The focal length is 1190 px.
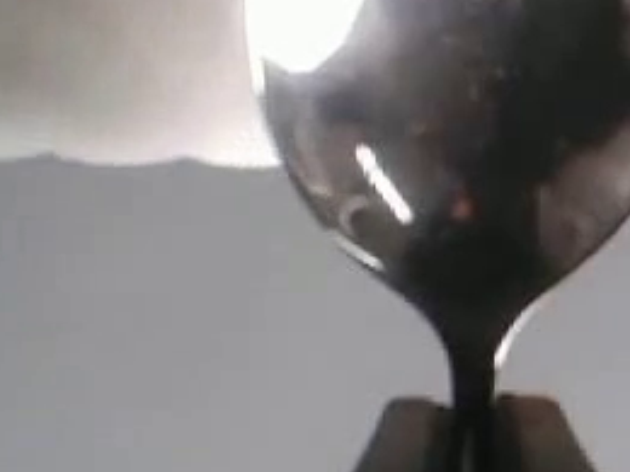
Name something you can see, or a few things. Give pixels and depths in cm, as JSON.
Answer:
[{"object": "spoon", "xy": [476, 52], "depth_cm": 10.5}]

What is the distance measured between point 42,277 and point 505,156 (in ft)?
1.590

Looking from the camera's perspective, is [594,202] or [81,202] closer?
[594,202]

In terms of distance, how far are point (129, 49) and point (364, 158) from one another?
1.12 inches

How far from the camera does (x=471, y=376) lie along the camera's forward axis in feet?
0.374

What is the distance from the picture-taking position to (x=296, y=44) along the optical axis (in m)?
0.107

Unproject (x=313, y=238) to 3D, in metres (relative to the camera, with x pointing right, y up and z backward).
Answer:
(0.000, -0.001, -0.572)

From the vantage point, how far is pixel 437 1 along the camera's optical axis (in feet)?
0.341

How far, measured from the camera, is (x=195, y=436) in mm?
571

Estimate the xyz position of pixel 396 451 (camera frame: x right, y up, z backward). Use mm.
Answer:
(7, -18, -104)

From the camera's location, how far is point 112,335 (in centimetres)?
57.2

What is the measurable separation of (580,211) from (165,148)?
0.144 feet

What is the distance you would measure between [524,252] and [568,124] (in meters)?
0.013

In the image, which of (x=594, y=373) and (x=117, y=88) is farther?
(x=594, y=373)

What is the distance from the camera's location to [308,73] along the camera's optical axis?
10.8 centimetres

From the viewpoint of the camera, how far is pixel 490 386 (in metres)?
0.115

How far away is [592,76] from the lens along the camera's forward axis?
10.5cm
